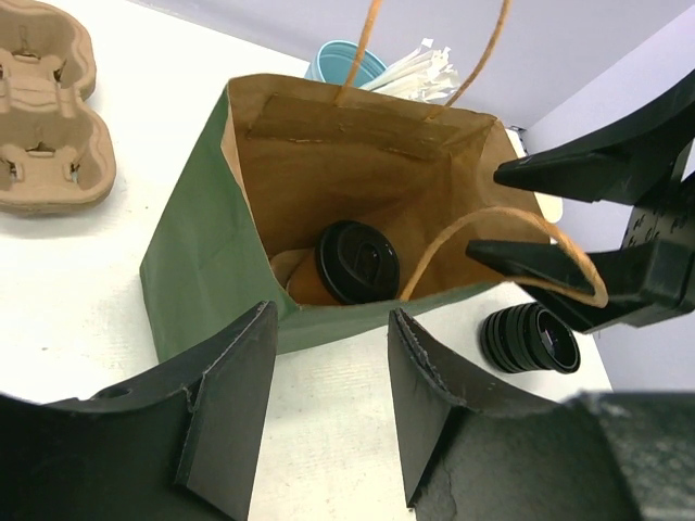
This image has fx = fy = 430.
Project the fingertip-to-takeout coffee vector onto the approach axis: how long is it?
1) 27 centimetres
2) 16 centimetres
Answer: 2)
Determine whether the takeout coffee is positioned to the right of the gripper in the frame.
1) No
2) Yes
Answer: 2)
